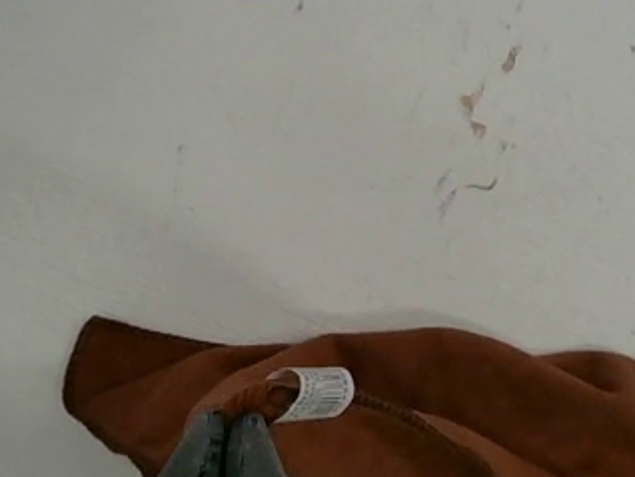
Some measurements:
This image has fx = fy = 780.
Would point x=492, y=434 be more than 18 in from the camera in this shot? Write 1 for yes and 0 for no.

0

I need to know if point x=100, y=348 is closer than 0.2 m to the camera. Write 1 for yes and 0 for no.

0

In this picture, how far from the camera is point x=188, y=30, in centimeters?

approx. 36.0 cm

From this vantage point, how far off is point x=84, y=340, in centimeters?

approx. 32.2 cm

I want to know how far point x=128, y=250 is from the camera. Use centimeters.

approx. 33.4 cm

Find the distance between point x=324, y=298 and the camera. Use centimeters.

approx. 35.0 cm

